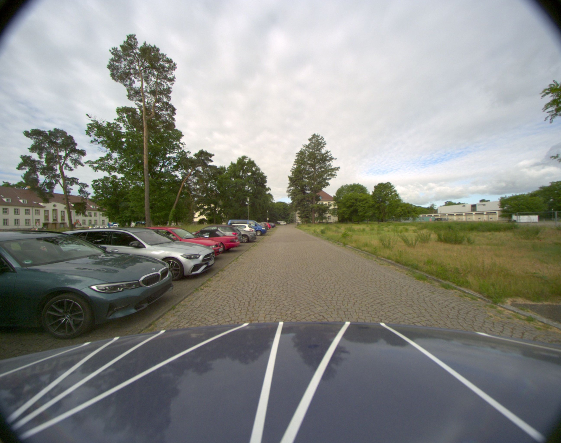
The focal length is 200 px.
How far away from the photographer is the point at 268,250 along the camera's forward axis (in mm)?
11464

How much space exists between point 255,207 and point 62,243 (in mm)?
69110

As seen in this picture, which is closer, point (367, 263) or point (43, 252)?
point (43, 252)

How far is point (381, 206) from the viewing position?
52744 mm

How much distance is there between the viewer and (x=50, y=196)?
40.6 metres

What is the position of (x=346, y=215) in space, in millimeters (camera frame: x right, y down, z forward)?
(22038, -2766, 66693)

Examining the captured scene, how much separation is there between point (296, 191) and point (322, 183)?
28.1 feet

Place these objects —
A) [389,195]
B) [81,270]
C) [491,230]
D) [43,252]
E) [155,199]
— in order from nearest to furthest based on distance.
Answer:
[81,270], [43,252], [491,230], [155,199], [389,195]

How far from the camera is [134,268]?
150 inches

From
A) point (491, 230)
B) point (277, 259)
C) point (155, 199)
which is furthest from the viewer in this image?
point (155, 199)

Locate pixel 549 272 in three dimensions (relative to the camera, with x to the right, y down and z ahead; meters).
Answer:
(7.34, 1.32, 5.39)

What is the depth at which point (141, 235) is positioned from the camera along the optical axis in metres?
6.17

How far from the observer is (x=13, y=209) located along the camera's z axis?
69.9 meters

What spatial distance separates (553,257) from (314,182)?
194 feet

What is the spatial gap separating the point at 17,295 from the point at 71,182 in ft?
195

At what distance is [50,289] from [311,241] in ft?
46.7

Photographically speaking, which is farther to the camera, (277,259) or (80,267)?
(277,259)

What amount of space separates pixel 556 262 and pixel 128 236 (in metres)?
13.1

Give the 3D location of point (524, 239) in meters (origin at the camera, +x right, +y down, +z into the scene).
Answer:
(14.01, 0.88, 11.37)

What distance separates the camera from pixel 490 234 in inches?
588

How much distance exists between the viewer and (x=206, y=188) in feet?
154

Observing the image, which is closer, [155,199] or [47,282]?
[47,282]

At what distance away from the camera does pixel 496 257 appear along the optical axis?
23.8 ft
